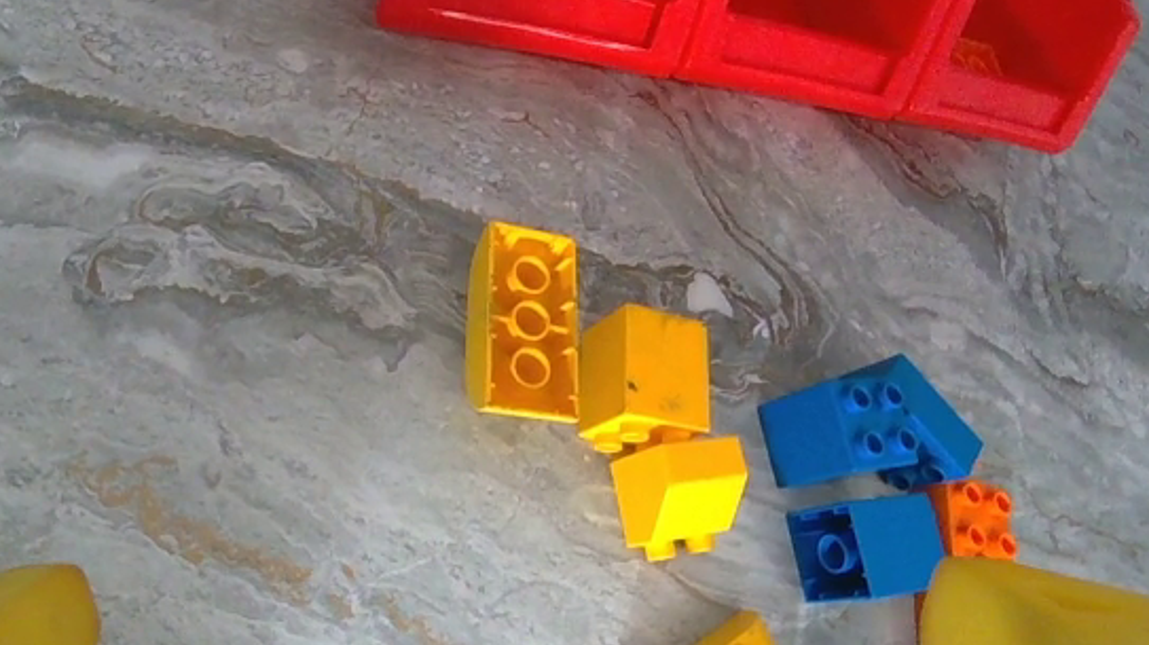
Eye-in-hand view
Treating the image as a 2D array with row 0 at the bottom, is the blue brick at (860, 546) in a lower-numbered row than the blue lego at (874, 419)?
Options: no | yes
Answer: yes
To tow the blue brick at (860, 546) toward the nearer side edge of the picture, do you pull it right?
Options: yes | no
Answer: yes
